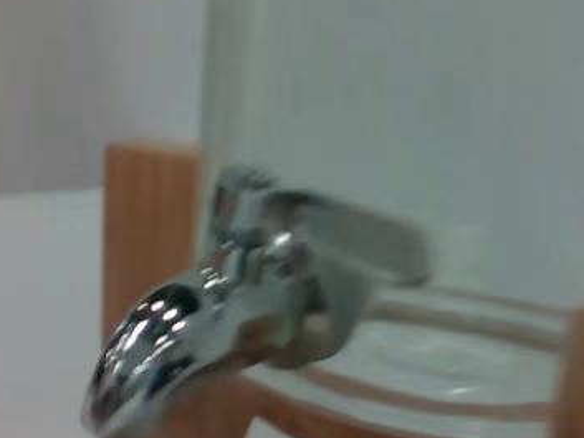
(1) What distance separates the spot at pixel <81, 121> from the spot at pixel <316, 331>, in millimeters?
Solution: Close to 587 millimeters.
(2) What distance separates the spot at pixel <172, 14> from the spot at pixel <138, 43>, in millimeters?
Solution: Close to 51 millimeters.
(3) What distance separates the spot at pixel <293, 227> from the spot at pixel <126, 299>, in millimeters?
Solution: Close to 123 millimeters.
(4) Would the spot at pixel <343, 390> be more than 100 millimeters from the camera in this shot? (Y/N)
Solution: Y
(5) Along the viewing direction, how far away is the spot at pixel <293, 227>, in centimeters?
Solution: It's 21.7 centimeters away.
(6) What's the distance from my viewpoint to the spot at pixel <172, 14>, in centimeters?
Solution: I'd estimate 67.4 centimeters.
